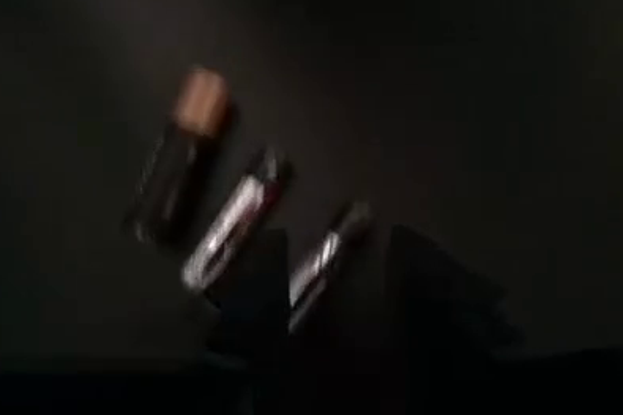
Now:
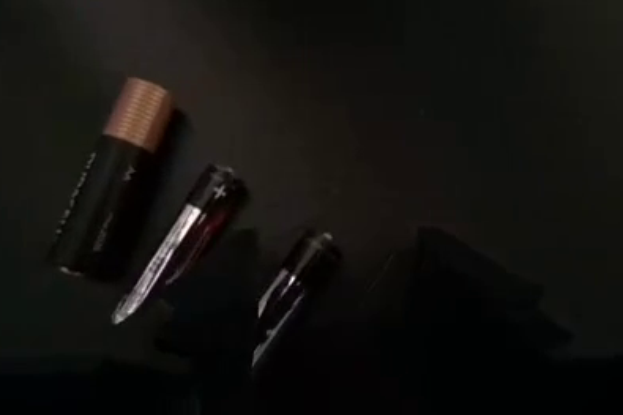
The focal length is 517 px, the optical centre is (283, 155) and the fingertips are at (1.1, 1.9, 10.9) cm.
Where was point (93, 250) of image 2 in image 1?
[163, 217]
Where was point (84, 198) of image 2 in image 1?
[155, 176]
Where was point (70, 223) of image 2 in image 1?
[144, 195]
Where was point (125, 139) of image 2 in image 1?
[188, 127]
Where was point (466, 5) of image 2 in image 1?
[486, 9]
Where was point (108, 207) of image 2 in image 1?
[173, 184]
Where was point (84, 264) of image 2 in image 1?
[155, 230]
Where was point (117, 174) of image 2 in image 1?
[181, 157]
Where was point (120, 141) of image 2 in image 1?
[184, 129]
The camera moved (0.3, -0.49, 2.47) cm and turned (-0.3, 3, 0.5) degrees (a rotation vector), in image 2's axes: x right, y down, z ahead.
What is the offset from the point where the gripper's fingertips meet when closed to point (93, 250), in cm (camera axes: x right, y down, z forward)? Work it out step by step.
Match in image 1: (163, 217)
Lens distortion: small
With the camera's turn undone = (163, 217) rotated by (0.3, -3, -0.5) degrees = (135, 216)
Disparity in x = 135 − 93 = 42 px
Pixels from centre = 135 − 283 = -148 px
Depth = (focal length × move right − pixels from centre × move ahead) / disparity = (517 × 0.3 − (-148) × 2.47) / 42 = (155.1 − (-365.56)) / 42 = 520.66 / 42 = 12.4 cm
Right of the camera = (x − centre x) × depth / focal length = (93 − 283) × 12.4 / 517 = -4.6 cm
Down from the camera = (y − centre y) × depth / focal length = (250 − 155) × 12.4 / 517 = 2.3 cm
From the fingertips = (right, down, depth) − fingertips = (-4.6, 2.3, 12.4) − (1.1, 1.9, 10.9) = (-5.7, 0.4, 1.5) cm
Is that point where the fingertips would close? no
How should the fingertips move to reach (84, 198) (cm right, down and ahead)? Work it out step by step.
Match in image 1: (155, 176)
Lens distortion: small
With the camera's turn undone = (155, 176) rotated by (0.3, -3, -0.5) degrees = (126, 175)
Disparity in x = 126 − 84 = 42 px
Pixels from centre = 126 − 283 = -157 px
Depth = (focal length × move right − pixels from centre × move ahead) / disparity = (517 × 0.3 − (-157) × 2.47) / 42 = (155.1 − (-387.79)) / 42 = 542.89 / 42 = 12.9 cm
Right of the camera = (x − centre x) × depth / focal length = (84 − 283) × 12.9 / 517 = -5.0 cm
Down from the camera = (y − centre y) × depth / focal length = (198 − 155) × 12.9 / 517 = 1.1 cm
From the fingertips = (right, down, depth) − fingertips = (-5.0, 1.1, 12.9) − (1.1, 1.9, 10.9) = (-6.1, -0.8, 2.0) cm
Is that point where the fingertips would close? no
